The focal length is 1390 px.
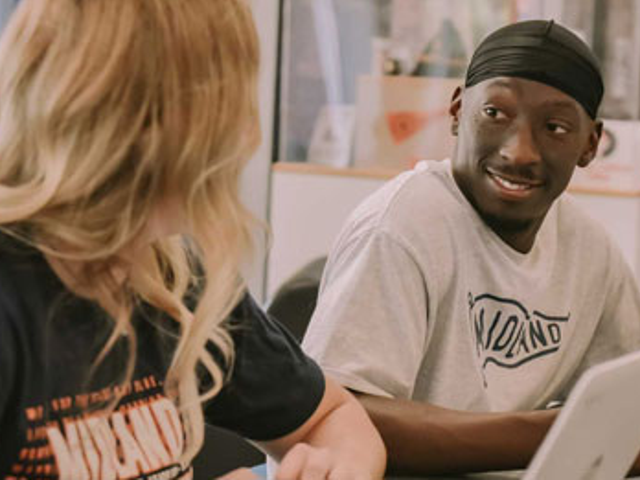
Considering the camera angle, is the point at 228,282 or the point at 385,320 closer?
the point at 228,282

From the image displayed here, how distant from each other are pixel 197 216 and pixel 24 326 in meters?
0.16

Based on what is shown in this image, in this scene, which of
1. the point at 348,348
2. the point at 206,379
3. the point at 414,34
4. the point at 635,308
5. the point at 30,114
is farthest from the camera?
the point at 414,34

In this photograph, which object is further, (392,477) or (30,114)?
(392,477)

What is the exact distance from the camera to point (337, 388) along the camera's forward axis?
1.44 metres

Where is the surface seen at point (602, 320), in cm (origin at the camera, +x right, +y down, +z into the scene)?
(38, 11, 187)

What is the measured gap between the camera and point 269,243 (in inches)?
53.3

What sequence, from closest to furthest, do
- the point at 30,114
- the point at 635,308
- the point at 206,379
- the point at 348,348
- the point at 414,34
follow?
the point at 30,114 < the point at 206,379 < the point at 348,348 < the point at 635,308 < the point at 414,34

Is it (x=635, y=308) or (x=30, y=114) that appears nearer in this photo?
(x=30, y=114)

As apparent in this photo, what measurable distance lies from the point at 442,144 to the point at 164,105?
3710mm

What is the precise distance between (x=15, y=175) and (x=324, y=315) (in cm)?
57

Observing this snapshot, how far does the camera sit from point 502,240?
1742 millimetres

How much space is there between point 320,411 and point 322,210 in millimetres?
3368

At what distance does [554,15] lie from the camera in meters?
5.14

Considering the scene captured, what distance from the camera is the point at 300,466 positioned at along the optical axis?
1289 mm

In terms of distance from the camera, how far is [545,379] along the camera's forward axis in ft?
5.71

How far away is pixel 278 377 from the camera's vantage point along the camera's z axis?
1.37m

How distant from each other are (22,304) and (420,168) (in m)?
0.82

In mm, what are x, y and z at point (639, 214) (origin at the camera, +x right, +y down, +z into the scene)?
(993, -80, 4286)

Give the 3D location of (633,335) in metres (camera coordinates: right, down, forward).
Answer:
(0.42, 0.13, 1.86)

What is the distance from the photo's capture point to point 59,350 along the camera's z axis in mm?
1086

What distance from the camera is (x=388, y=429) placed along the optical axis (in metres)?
1.50
